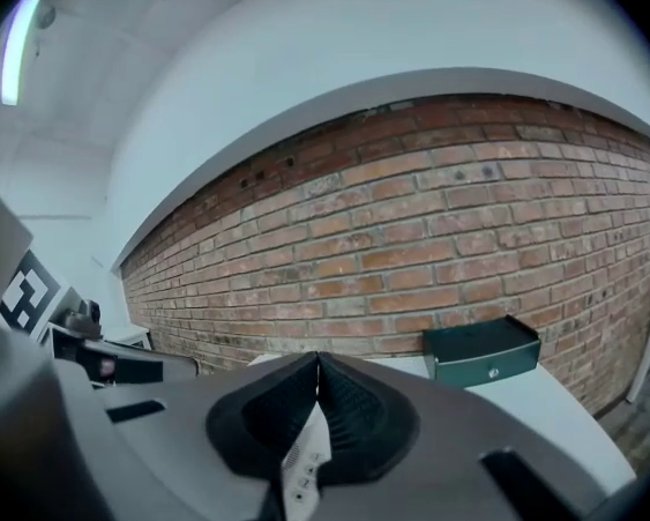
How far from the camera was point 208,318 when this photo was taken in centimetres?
68.6

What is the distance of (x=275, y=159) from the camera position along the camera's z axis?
1.746 feet

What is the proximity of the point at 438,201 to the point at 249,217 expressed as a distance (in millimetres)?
576

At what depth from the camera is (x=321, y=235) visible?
49.0cm

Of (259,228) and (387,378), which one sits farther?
(259,228)

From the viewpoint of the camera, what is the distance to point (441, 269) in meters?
0.392

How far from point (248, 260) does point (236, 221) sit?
0.526 ft

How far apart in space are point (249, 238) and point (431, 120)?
67.1cm

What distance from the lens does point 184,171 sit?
0.499 m

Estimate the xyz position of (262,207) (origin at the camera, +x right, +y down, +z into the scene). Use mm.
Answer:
(-208, -180, 555)

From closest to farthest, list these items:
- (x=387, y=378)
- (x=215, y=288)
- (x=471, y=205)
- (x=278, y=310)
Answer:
1. (x=387, y=378)
2. (x=471, y=205)
3. (x=278, y=310)
4. (x=215, y=288)

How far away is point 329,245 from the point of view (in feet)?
1.584

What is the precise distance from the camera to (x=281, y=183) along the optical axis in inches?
20.79

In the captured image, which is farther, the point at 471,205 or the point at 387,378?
the point at 471,205

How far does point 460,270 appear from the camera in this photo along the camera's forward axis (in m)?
0.376

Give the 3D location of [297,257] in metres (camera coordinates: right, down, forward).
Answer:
(-0.083, -0.011, 0.517)

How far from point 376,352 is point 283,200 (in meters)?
0.534
